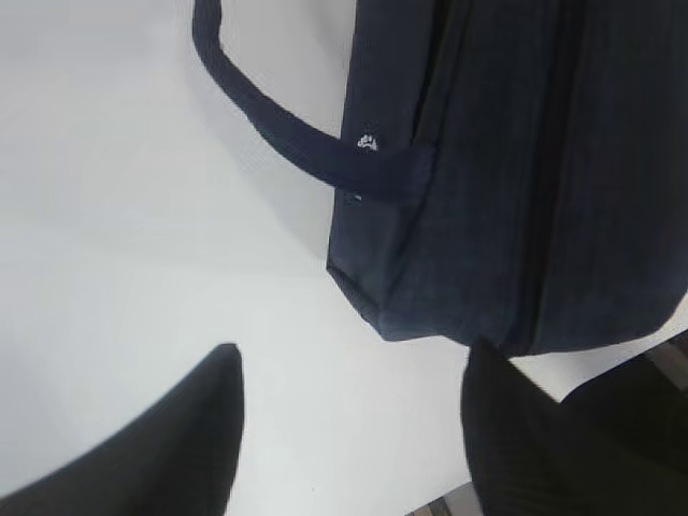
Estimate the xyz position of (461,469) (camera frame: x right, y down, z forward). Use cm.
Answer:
(8.9, 17.4, 40.5)

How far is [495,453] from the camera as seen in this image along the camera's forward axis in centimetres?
9.7

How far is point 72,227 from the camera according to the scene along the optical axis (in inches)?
15.05

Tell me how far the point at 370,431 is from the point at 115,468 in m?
0.352

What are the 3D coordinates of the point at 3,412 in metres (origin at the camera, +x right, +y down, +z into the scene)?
(-0.252, 0.127, 0.394)

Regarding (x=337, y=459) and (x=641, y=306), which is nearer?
(x=641, y=306)

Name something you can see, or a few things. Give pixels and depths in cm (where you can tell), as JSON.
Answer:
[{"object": "loop handle", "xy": [270, 113]}, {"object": "bag", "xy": [505, 183], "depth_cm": 18.1}]

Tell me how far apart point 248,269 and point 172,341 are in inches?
3.06

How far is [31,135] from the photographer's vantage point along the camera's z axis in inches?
14.78

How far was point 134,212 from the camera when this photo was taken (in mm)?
382

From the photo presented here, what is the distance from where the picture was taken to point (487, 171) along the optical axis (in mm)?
180

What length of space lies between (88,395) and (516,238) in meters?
0.346

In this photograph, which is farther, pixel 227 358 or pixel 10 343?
pixel 10 343

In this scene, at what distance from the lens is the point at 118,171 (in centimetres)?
37.9

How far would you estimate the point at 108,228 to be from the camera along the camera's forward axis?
15.07 inches

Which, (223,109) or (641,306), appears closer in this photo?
(641,306)

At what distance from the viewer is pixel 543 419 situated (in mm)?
85

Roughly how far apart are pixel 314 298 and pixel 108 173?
172mm
